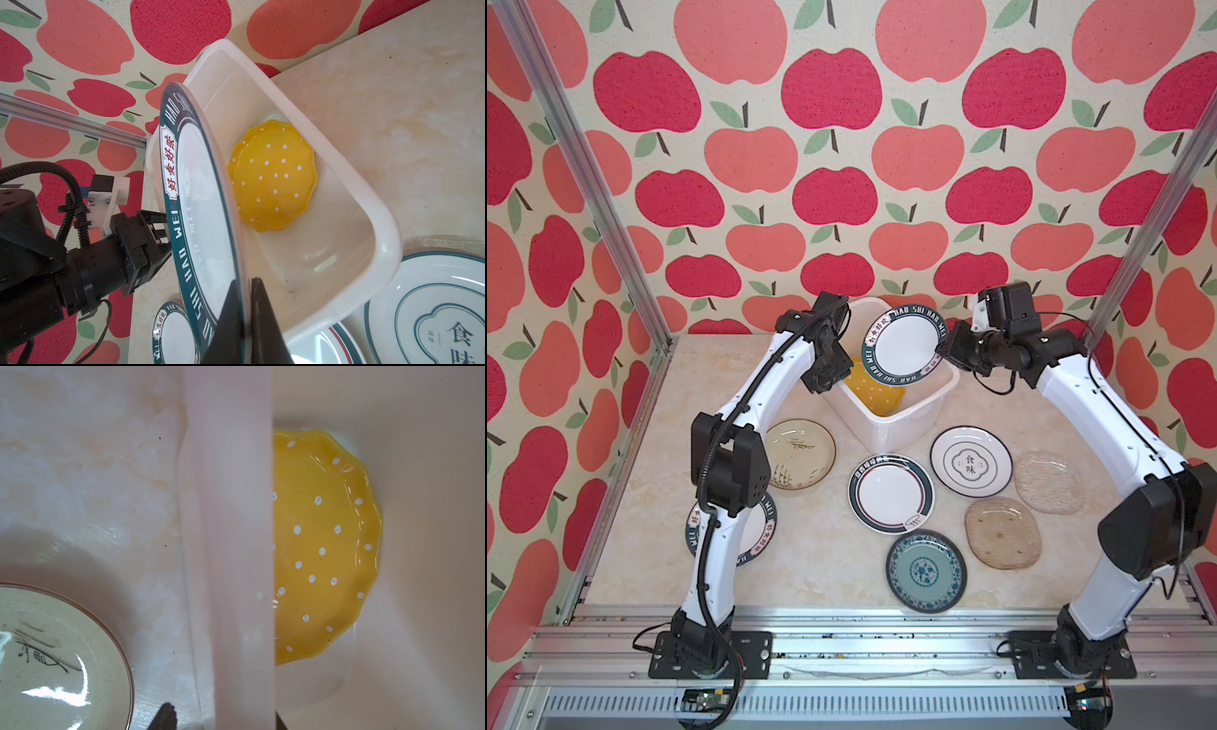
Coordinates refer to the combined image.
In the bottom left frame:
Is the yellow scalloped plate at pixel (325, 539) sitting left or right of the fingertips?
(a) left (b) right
(b)
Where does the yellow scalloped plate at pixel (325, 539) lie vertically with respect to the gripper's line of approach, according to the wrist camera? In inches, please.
0.2 inches up
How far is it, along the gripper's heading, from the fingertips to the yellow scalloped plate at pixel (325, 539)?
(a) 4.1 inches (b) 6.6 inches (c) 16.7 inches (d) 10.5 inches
(b)
